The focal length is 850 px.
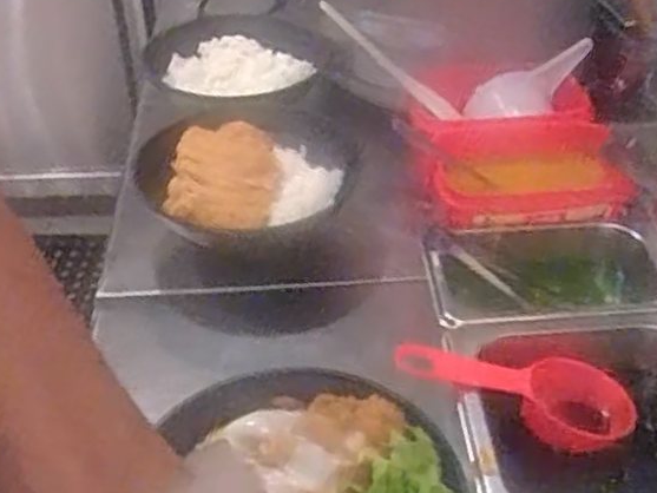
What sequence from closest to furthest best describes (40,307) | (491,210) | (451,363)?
(40,307) → (451,363) → (491,210)

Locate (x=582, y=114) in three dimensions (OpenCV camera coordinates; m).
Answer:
(0.227, -0.117, 0.740)

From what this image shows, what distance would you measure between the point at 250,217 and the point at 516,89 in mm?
291

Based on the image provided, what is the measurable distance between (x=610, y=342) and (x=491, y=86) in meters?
0.321

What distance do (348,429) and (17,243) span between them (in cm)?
24.5

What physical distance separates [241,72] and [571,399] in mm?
521

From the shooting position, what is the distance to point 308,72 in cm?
85.5

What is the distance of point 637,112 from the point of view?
0.771 m

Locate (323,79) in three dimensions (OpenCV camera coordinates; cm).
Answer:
(-0.5, -17.0, 85.6)

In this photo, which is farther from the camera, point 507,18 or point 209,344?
point 507,18

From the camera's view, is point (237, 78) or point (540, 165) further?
point (237, 78)

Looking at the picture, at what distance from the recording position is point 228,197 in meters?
0.679

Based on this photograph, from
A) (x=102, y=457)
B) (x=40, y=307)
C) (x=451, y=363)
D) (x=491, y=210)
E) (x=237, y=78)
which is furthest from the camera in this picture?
(x=237, y=78)

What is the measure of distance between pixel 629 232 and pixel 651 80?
0.205 m

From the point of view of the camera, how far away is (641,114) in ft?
2.532

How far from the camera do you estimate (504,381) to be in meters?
0.524

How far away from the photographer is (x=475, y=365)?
52.2 centimetres

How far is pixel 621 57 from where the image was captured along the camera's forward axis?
2.542 ft

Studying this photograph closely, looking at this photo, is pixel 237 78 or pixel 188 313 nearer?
pixel 188 313

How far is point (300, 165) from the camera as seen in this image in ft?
2.390

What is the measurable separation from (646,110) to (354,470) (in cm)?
48.4

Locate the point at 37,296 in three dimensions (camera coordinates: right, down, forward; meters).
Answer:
(-0.100, 0.017, 0.300)

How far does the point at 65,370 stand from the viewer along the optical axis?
0.282m
